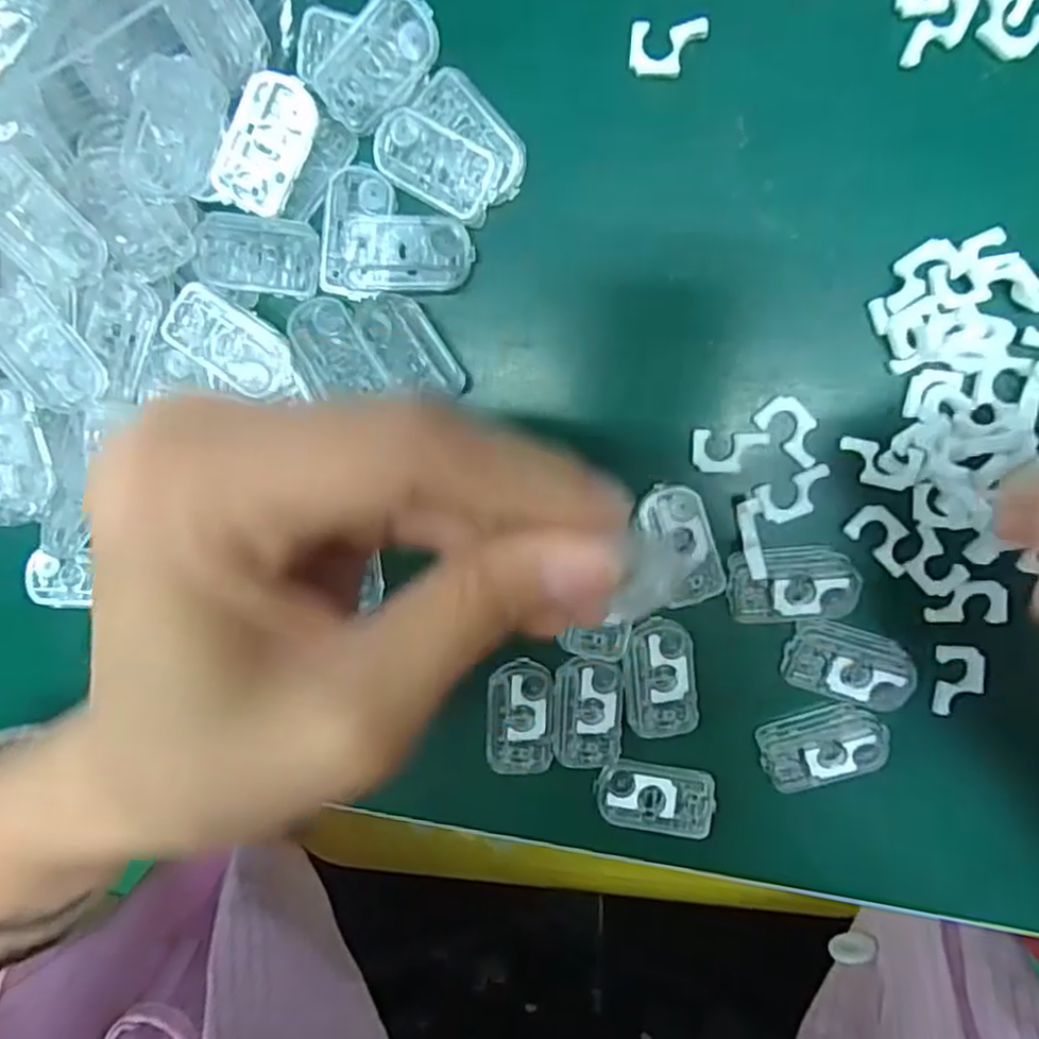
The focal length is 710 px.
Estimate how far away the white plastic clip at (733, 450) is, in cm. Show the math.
Edge pixels: (691, 440), (769, 444)
Actual span: about 2.3 cm
Apparent span = sqrt((769 - 691)^2 + (444 - 440)^2) = 78 px
Depth = focal length * actual span / apparent span = 710 * 2.3 / 78 = 20.9 cm
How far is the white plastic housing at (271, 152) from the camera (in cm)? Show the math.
Edge pixels: (295, 76), (238, 208)
Actual span: about 4.1 cm
Apparent span = sqrt((295 - 238)^2 + (208 - 76)^2) = 144 px
Depth = focal length * actual span / apparent span = 710 * 4.1 / 144 = 20.2 cm
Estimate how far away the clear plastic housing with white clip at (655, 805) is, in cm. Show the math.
Edge pixels: (594, 787), (716, 806)
Actual span: about 4.0 cm
Apparent span = sqrt((716 - 594)^2 + (806 - 787)^2) = 123 px
Depth = focal length * actual span / apparent span = 710 * 4.0 / 123 = 23.1 cm
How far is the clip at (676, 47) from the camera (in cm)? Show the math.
Edge pixels: (629, 35), (709, 35)
Actual span: about 2.2 cm
Apparent span = 709 - 629 = 80 px
Depth = focal length * actual span / apparent span = 710 * 2.2 / 80 = 19.5 cm
